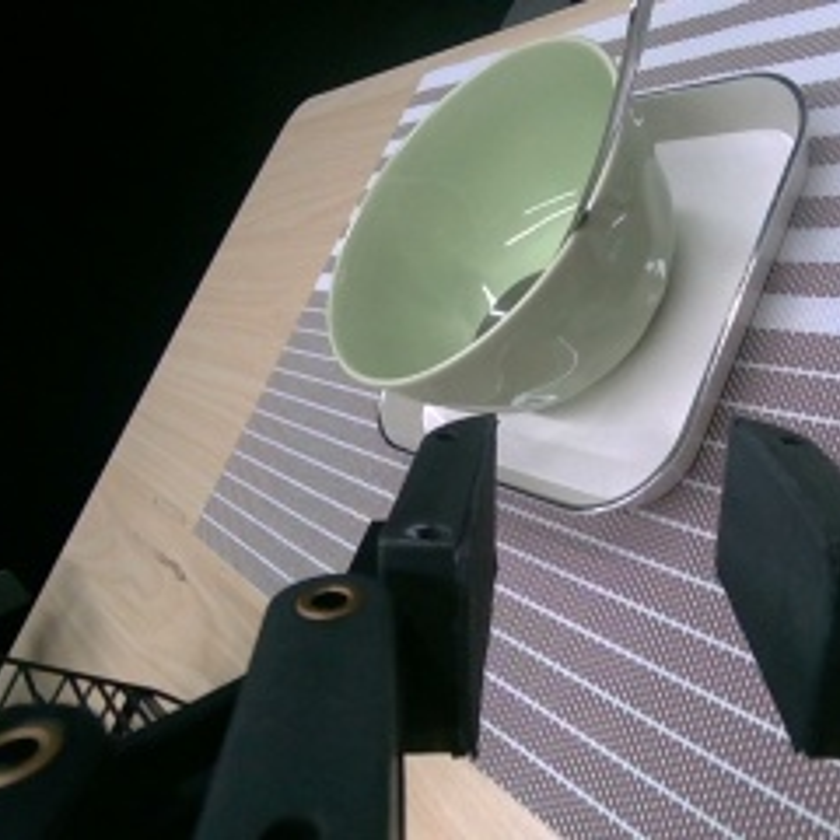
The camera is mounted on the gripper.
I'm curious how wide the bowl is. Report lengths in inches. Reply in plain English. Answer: Measured across, the bowl comes to 4.3 inches.
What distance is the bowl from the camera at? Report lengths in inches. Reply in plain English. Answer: From where the picture was taken, the bowl is about 11.4 inches away.
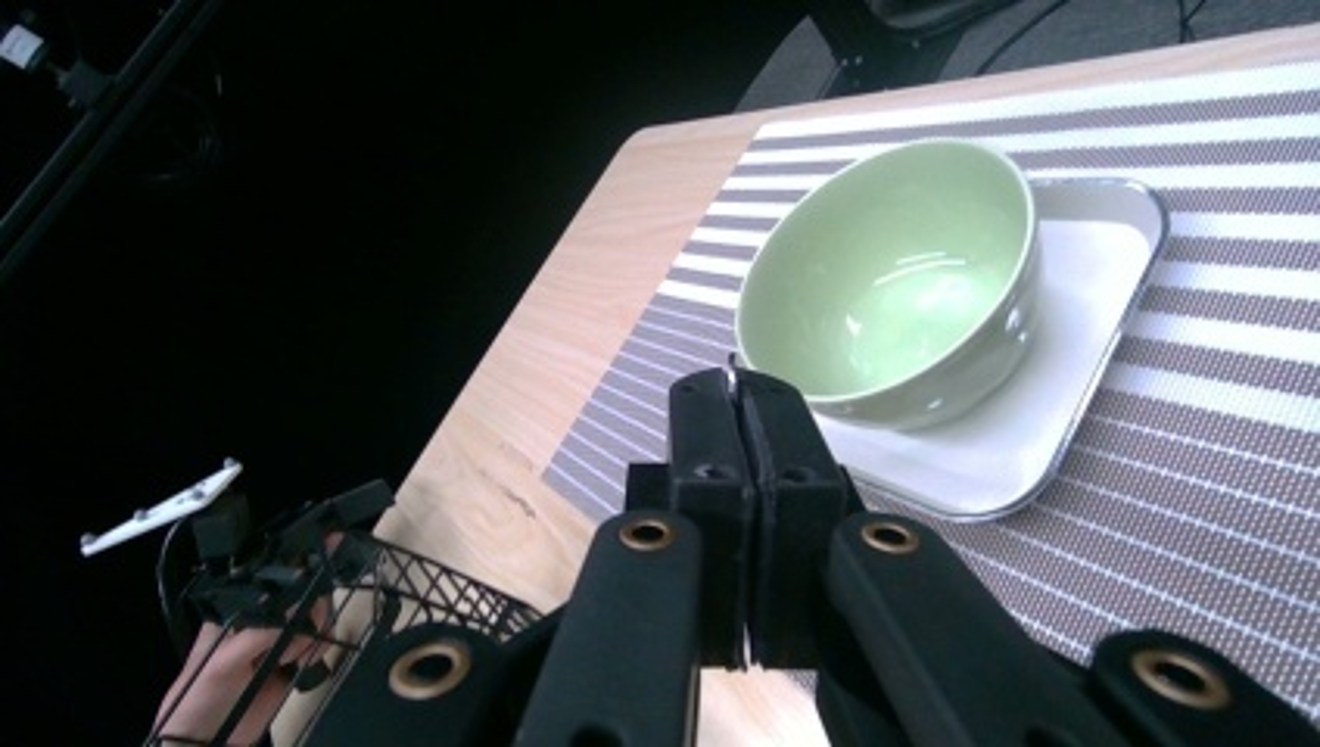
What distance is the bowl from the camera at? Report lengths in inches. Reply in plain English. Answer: From where the picture was taken, the bowl is about 12.4 inches away.
